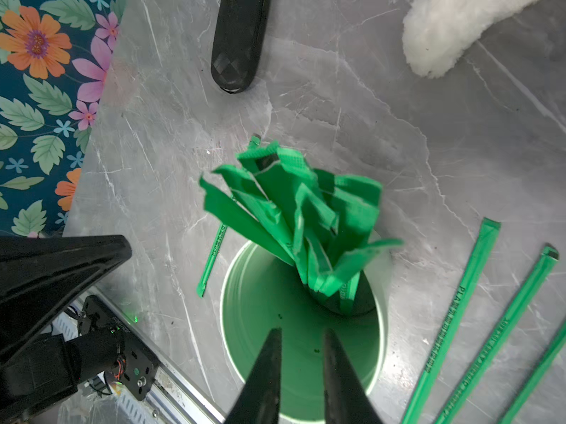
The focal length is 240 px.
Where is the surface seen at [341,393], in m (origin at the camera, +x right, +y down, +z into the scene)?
(0.016, 0.045, 0.064)

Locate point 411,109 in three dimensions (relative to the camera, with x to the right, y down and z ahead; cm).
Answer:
(13.9, -10.4, 24.7)

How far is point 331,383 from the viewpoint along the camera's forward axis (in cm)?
7.0

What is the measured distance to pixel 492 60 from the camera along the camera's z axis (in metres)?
0.217

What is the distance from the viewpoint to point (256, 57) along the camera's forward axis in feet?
1.016

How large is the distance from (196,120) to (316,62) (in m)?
0.198

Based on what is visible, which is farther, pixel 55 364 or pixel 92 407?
pixel 92 407

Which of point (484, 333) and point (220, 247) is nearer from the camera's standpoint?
point (484, 333)

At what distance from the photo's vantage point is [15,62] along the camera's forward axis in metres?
0.438

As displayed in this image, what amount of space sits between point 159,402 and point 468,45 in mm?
588

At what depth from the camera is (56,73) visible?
0.483 m

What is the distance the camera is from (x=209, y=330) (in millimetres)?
361

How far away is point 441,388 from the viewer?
23.5cm

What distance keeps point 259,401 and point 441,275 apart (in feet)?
0.790

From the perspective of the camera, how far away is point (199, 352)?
369mm

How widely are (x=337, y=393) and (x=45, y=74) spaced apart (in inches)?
26.92

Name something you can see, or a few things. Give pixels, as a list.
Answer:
- storage container [260, 293]

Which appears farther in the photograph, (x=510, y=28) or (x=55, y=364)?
(x=55, y=364)
